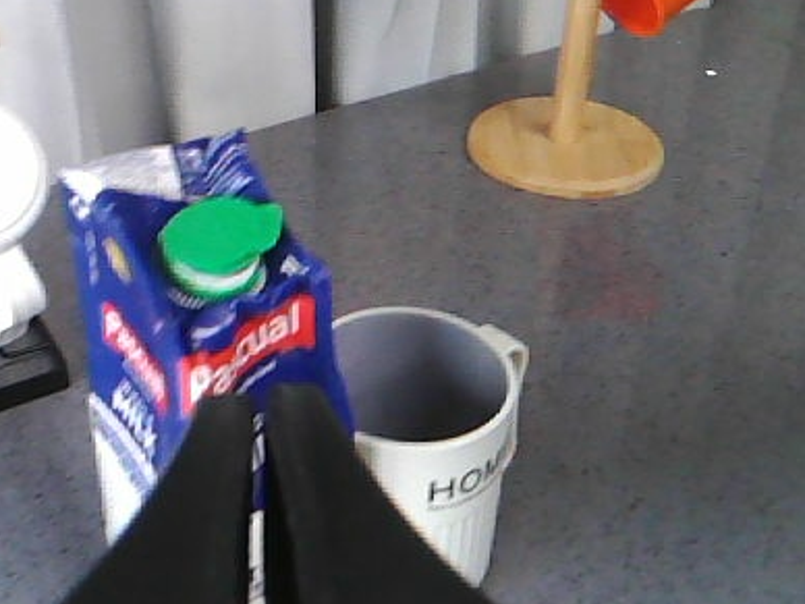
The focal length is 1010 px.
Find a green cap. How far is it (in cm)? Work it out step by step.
Pixel: (214, 241)
Opposite edges: (160, 249), (270, 249)
Size in pixels = 270 − 160 = 110 px
Physical size ≈ 3.2 cm
Distance from the camera = focal length × physical size ÷ size in pixels = 1010 × 3.2 ÷ 110 = 29.4 cm
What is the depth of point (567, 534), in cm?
43.5
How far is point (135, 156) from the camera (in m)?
0.32
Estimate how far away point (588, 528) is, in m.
0.44
